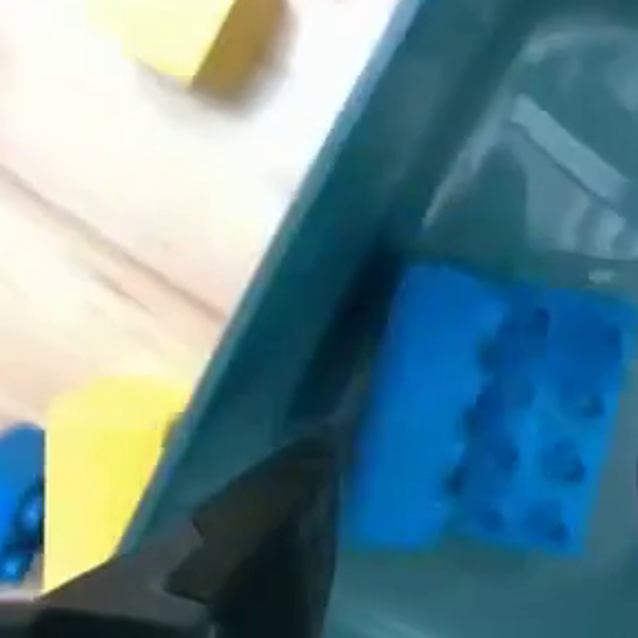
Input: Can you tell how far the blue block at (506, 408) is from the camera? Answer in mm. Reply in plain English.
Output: In camera coordinates, the blue block at (506, 408) has a depth of 166 millimeters.
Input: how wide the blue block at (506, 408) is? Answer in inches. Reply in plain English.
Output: The width across the blue block at (506, 408) works out to 2.2 inches.
